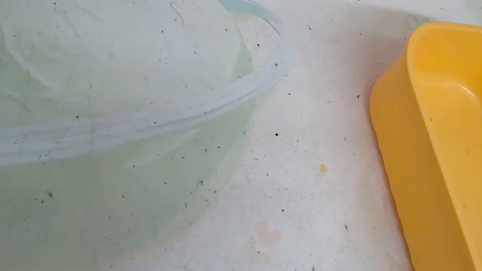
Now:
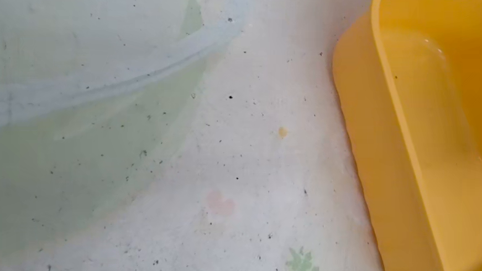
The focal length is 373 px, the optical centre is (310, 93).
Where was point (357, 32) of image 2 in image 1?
[394, 75]
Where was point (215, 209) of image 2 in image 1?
[263, 239]
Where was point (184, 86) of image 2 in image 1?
[236, 123]
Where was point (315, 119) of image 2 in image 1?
[355, 157]
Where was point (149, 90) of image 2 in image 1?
[206, 127]
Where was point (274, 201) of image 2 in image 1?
[317, 234]
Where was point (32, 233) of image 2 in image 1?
[105, 250]
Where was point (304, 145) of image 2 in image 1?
[345, 182]
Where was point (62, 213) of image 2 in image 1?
[130, 234]
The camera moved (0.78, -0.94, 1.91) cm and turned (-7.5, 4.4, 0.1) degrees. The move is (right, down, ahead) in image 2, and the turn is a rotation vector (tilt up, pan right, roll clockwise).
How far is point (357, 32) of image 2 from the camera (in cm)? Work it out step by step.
Match in image 1: (394, 75)
Lens distortion: small
Without the rotation = (394, 75) rotated by (7.5, -4.4, -0.1) degrees = (365, 26)
Parallax in x = 365 - 357 = 8 px, too small to triangulate
Depth by eye ≈ 25.6 cm
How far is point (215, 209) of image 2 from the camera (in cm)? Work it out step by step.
Match in image 1: (263, 239)
Lens distortion: small, but non-square pixels can throw off triangulation
Depth by eye ≈ 21.2 cm
